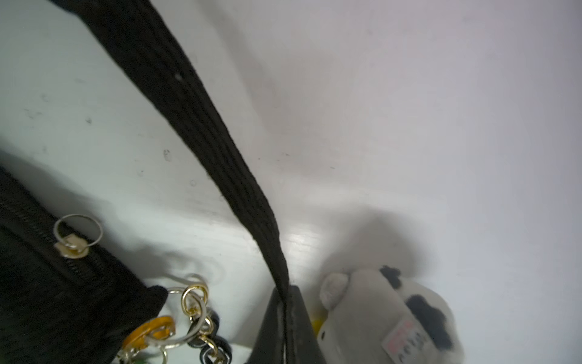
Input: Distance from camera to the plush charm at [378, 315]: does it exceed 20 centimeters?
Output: no
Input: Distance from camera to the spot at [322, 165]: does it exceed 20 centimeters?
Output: no
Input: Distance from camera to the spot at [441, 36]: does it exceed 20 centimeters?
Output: no
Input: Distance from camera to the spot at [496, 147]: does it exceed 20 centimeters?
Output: no
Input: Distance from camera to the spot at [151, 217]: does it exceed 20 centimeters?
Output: no
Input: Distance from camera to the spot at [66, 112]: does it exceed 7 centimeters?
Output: yes
